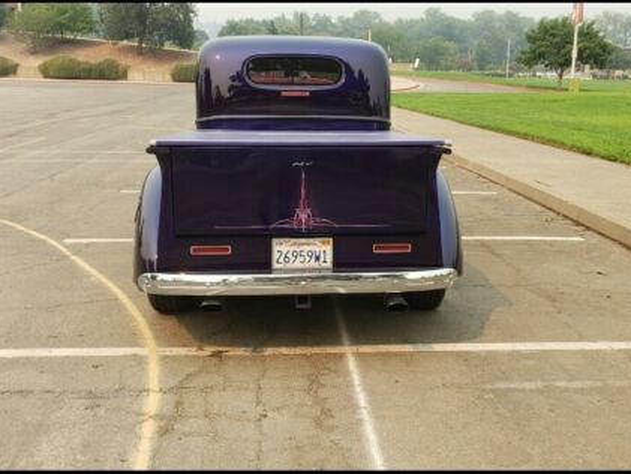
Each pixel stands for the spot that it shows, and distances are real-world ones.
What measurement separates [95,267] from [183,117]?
2062 centimetres

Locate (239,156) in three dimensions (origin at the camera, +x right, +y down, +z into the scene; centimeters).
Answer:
(-42, -44, 436)

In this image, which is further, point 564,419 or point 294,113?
point 294,113

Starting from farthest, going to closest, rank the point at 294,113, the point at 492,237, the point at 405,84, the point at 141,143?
1. the point at 405,84
2. the point at 141,143
3. the point at 492,237
4. the point at 294,113

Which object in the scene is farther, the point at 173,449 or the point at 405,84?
the point at 405,84

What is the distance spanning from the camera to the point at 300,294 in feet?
15.0

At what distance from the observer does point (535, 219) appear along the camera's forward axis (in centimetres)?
891

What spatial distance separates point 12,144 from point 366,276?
14312 mm

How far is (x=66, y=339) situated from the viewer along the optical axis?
4.89m

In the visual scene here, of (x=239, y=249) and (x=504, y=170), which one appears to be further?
(x=504, y=170)

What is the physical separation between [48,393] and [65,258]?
308 centimetres

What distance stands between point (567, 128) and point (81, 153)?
38.5 ft

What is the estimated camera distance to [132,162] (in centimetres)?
1404

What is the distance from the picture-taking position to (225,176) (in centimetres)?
439

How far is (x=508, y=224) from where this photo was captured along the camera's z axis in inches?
340

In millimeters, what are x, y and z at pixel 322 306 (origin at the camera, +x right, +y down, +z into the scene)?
(54, 497, 5600)

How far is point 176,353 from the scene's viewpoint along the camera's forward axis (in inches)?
183

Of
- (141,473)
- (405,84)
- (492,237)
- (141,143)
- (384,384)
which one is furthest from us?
(405,84)

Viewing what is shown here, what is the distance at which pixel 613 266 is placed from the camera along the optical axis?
677 cm

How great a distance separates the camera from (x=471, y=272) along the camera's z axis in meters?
6.55

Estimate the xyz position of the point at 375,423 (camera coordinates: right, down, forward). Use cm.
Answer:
(28, 88, 371)

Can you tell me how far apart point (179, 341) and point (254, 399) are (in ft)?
3.46

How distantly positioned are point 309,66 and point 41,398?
3.40 meters
